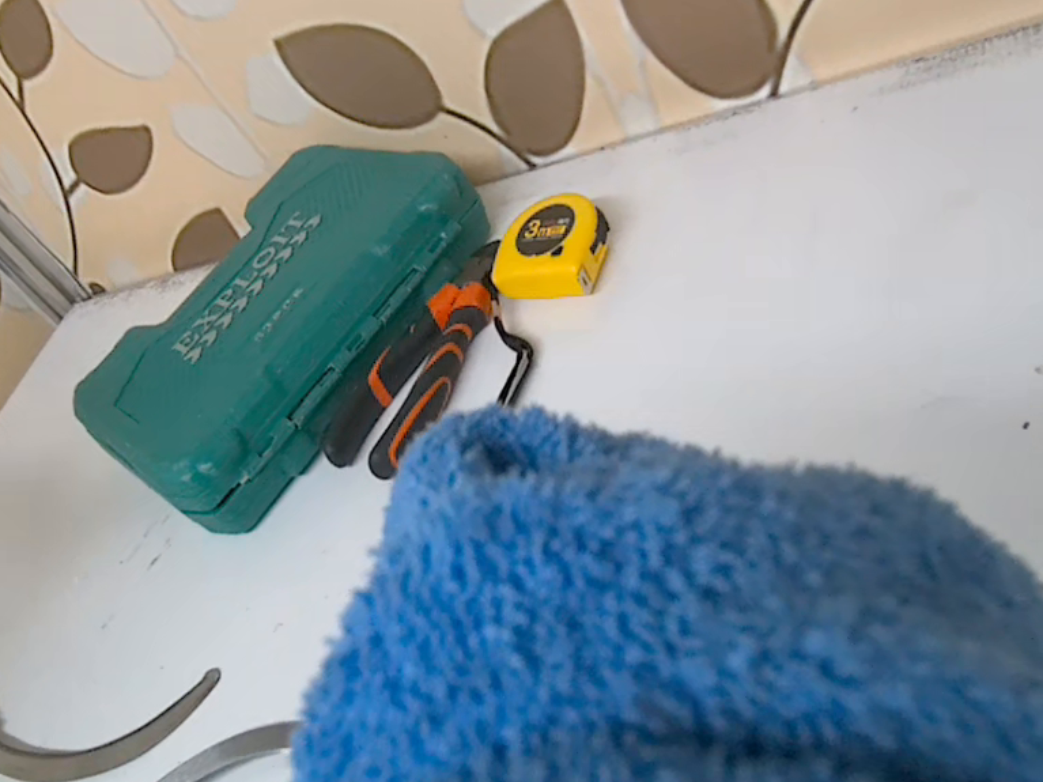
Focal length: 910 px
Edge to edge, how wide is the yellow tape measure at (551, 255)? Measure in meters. I'd estimate 0.058 m.
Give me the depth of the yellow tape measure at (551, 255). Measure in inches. 18.9 in, roughly.
